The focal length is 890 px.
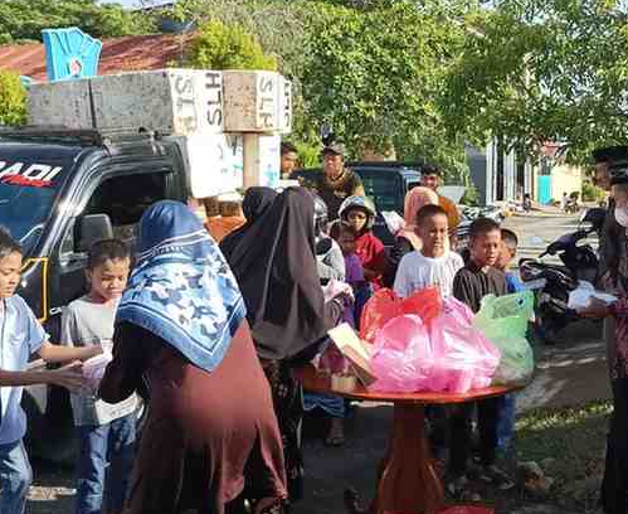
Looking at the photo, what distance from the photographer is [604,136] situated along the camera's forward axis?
6993 millimetres

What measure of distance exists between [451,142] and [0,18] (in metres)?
28.3

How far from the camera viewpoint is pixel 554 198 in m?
48.7

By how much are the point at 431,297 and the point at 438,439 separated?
6.38 feet

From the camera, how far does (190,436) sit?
2934 millimetres

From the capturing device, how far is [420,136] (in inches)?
801

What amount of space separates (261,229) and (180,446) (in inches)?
60.7

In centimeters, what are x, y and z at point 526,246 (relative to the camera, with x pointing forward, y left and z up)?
(2113, -506, 25)

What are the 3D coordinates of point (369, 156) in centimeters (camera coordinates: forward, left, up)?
(2107, -131, 235)

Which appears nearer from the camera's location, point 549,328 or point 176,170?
point 176,170

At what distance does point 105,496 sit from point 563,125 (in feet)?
15.4

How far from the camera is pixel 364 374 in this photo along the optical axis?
381 cm

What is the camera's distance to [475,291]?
4.94m

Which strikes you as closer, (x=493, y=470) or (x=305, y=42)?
(x=493, y=470)

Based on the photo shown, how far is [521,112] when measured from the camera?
24.8 feet

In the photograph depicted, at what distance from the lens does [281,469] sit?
3223 millimetres

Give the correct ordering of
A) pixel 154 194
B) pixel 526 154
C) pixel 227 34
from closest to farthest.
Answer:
pixel 154 194
pixel 526 154
pixel 227 34

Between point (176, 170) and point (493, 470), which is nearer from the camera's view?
point (493, 470)

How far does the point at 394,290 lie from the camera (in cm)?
548

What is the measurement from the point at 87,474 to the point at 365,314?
151cm

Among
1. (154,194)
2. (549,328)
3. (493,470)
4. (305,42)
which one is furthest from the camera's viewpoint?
(305,42)

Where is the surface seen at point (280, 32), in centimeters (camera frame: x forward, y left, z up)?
(1812, 68, 452)

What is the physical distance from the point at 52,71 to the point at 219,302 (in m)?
11.7
